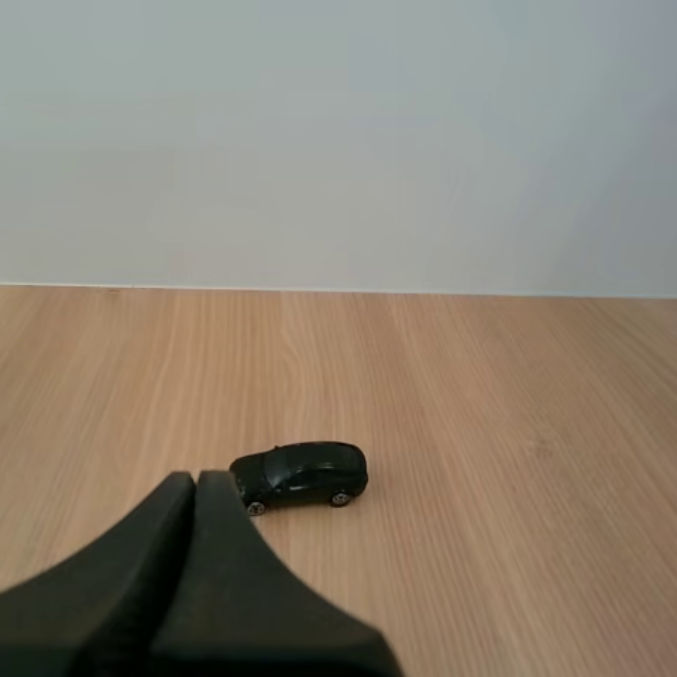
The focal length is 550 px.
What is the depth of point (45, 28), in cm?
32.3
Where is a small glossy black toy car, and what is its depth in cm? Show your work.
Pixel: (309, 471)
Opposite edges: (295, 445), (302, 501)
Size in the image = √((302 − 295)² + (501 − 445)²) = 56 px
Physical size ≈ 2.6 cm
Distance = focal length × physical size / size in the image = 550 × 2.6 / 56 = 25.5 cm
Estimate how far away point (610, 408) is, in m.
0.325
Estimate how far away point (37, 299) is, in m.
0.415
